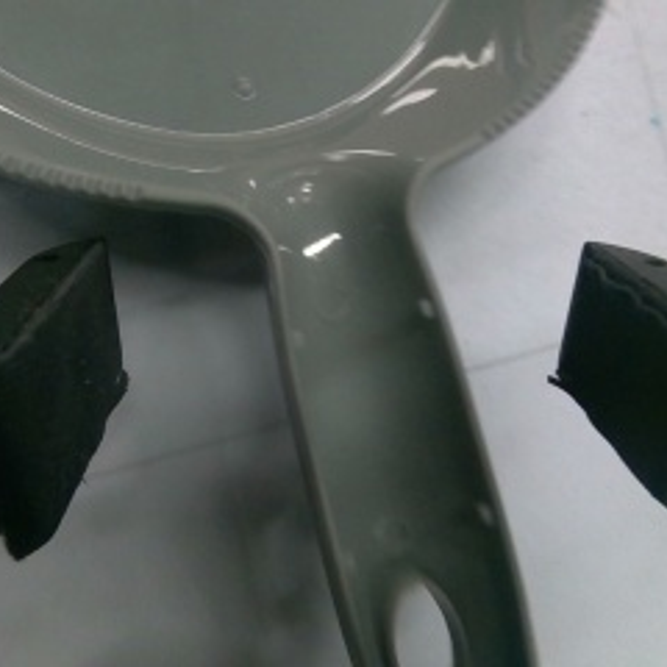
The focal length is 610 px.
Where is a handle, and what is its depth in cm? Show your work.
Pixel: (393, 454)
Opposite edges: (299, 444), (469, 402)
Size in pixels = sqrt((469 - 299)**2 + (444 - 402)**2) = 175 px
Actual size ~ 2.6 cm
Depth = focal length * actual size / size in pixels = 610 * 2.6 / 175 = 9.1 cm
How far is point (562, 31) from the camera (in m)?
0.133
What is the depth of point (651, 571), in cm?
14.5
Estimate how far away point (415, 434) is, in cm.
9.0
